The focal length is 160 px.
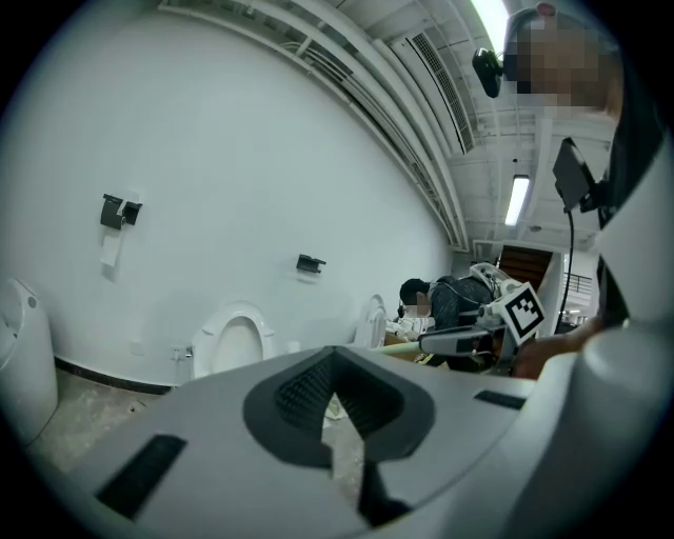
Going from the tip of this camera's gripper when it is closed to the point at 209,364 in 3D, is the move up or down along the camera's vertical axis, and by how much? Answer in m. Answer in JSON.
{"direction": "down", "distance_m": 0.313}

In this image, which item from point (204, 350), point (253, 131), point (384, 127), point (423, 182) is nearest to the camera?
point (204, 350)

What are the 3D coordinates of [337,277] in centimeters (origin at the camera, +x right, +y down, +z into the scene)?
(1.5, 6.8, 132.5)

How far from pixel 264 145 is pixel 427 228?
104.98 inches

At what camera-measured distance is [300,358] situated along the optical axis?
0.292 ft

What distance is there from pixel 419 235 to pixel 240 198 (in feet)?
7.920

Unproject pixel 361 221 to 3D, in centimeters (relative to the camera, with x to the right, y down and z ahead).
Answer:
(24.0, -44.2, 142.2)

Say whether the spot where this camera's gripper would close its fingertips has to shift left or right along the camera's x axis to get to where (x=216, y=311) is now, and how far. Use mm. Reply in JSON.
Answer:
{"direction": "left", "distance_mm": 470}

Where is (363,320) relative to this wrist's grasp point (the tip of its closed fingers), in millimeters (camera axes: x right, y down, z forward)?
(199, 325, 1019)

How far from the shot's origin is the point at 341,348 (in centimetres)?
10.1

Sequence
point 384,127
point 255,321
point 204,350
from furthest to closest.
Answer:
point 384,127
point 255,321
point 204,350

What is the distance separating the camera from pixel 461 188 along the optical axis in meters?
2.098

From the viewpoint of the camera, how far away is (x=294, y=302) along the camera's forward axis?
109.8cm

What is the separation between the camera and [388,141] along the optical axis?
1.401 metres

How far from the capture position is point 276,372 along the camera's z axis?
7.0 cm

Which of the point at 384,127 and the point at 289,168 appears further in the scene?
the point at 384,127

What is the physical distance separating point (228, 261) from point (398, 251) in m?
1.811

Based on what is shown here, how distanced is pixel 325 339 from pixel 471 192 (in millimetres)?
3147

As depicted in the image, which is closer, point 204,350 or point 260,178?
point 204,350

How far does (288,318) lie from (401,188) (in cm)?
197.4

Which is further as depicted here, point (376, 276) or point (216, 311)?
point (376, 276)

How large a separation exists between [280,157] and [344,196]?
59.0 centimetres

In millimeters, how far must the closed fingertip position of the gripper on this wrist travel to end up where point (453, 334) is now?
192

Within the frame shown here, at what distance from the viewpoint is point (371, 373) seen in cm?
7.1

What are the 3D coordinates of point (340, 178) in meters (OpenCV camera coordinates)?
(0.041, -0.750, 1.203)

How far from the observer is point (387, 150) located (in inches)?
61.51

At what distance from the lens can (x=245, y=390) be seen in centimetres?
5.3
